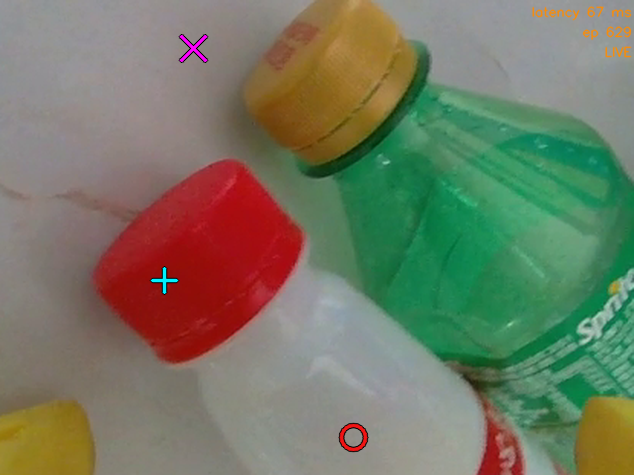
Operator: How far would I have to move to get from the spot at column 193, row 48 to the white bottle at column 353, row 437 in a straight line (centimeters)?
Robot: I get 7.4 centimeters.
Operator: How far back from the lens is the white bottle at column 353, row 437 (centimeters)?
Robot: It's roughly 9.3 centimeters from the lens.
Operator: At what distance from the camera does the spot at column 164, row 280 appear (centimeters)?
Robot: 8.4 centimeters.
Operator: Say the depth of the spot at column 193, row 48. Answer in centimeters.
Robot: Depth: 11.0 centimeters.
